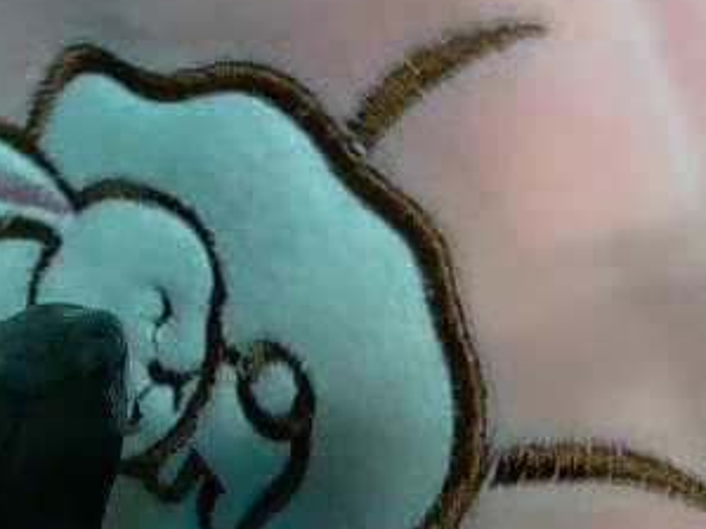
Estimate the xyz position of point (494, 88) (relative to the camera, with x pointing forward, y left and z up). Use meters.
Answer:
(0.090, -0.013, 0.017)

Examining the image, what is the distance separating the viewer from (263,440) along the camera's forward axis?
105mm

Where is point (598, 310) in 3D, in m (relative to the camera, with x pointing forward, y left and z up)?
(0.093, -0.024, -0.004)

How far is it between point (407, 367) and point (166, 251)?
3.0 centimetres

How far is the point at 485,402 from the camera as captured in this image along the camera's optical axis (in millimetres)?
94

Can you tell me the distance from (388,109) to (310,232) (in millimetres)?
15

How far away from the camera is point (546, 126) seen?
0.090 metres

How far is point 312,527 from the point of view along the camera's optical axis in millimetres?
105

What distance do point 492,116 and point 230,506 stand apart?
0.053 metres

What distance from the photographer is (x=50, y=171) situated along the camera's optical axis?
0.109 m

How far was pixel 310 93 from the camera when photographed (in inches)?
3.73

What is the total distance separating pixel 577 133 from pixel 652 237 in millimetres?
13

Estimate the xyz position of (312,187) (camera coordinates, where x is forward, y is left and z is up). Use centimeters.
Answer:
(9.5, 0.4, 0.8)

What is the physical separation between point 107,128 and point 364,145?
30 millimetres

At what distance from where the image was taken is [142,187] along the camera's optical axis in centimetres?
10.4

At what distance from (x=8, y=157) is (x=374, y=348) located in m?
0.050

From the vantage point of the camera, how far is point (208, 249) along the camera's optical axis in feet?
0.335

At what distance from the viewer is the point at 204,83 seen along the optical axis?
0.321 ft
